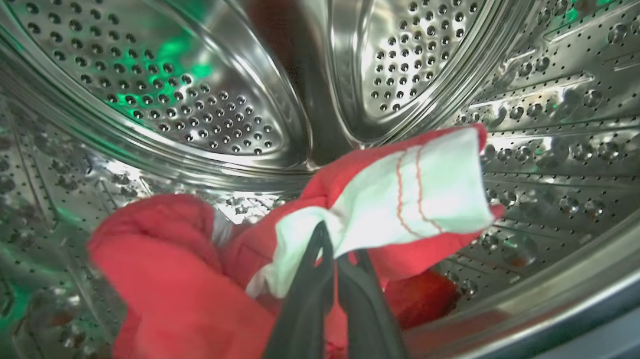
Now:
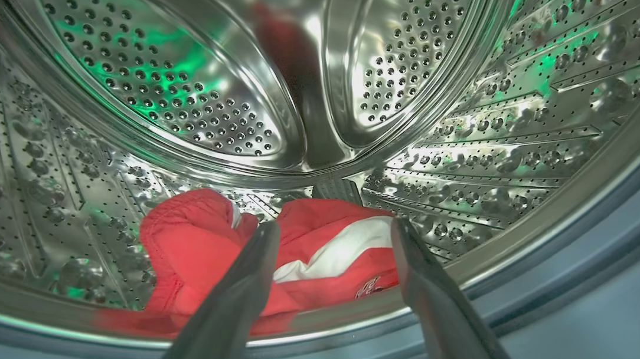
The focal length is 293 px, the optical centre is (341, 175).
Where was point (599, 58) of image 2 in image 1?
out of view
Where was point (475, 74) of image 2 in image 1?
[504, 53]
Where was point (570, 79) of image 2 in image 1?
[629, 55]
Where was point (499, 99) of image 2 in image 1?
[536, 82]
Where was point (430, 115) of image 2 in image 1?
[450, 102]
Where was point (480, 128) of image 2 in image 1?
[513, 115]
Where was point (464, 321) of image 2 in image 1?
on the gripper
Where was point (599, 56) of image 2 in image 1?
out of view
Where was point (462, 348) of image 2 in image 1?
on the gripper
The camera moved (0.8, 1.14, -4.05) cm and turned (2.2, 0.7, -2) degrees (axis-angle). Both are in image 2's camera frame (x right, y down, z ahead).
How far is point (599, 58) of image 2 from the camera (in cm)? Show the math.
Match in image 1: out of view, so can't triangulate
Estimated depth ≈ 22.1 cm
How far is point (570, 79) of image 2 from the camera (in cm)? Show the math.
Match in image 1: (629, 55)
Lens distortion: too large to triangulate
Estimated depth ≈ 24.1 cm
